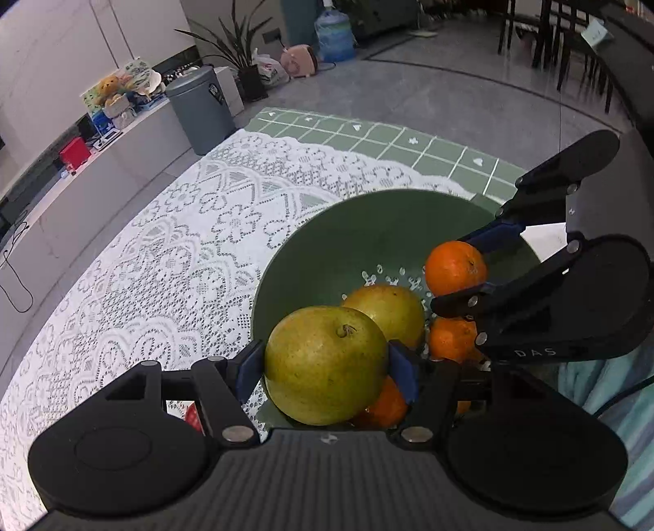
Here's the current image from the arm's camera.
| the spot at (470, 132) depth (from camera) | 109.3 cm |
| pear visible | true |
